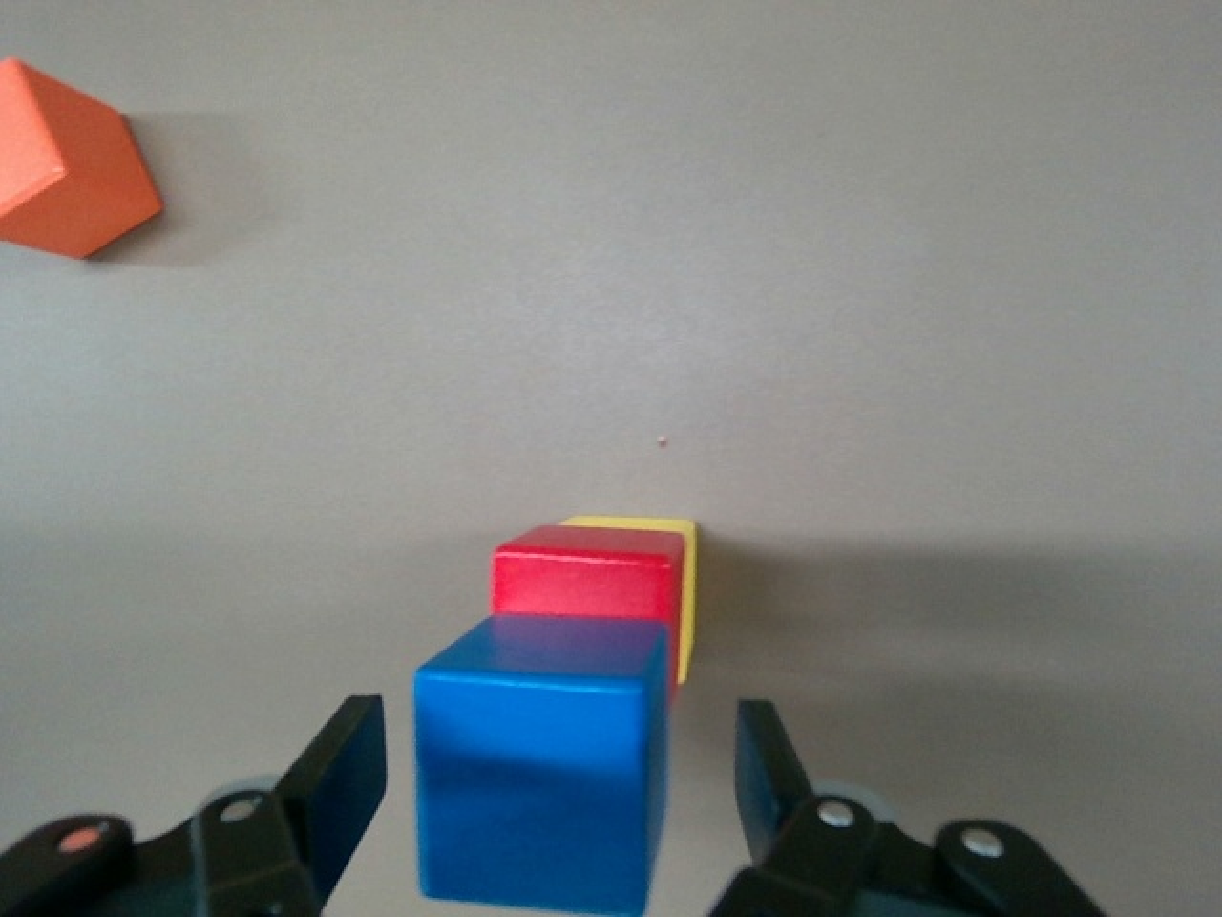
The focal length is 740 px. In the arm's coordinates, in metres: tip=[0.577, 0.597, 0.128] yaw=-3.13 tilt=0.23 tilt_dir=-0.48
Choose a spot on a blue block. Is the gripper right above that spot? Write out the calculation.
Blue block: pixel (545, 776)
Where the gripper would land: (567, 730)
Gap right in the picture ≈ 0.001 m
Gap up in the picture ≈ -0.001 m
Picture right, in the arm's axes = (cos(yaw), sin(yaw)) = (cos(-3.13), sin(-3.13)) = (-1.000, -0.012)
Picture up, in the arm's axes = (-sin(yaw), cos(yaw)) = (0.012, -1.000)
Move = gap right × picture right + gap up × picture up = 0.001 × (-1.000, -0.012) + (-0.001) × (0.012, -1.000) = (-0.001, 0.001) m
Goal = tip + move = (0.577, 0.597) + (-0.001, 0.001) = (0.576, 0.598) m
Length of the move = √((-0.001)² + 0.001²) = 0.001 m
Lined up (within 0.02 m)? 0.001 < 0.02, so yes
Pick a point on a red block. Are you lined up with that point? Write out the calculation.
Red block: pixel (589, 574)
Where the gripper would land: (567, 730)
Gap right in the picture ≈ -0.003 m
Gap up in the picture ≈ 0.030 m
Picture right, in the arm's axes = (cos(yaw), sin(yaw)) = (cos(-3.13), sin(-3.13)) = (-1.000, -0.012)
Picture up, in the arm's axes = (-sin(yaw), cos(yaw)) = (0.012, -1.000)
Move = gap right × picture right + gap up × picture up = -0.003 × (-1.000, -0.012) + 0.030 × (0.012, -1.000) = (0.003, -0.030) m
Goal = tip + move = (0.577, 0.597) + (0.003, -0.030) = (0.580, 0.567) m
Length of the move = √(0.003² + (-0.030)²) = 0.030 m
Lined up (within 0.02 m)? 0.030 ≥ 0.02, so no
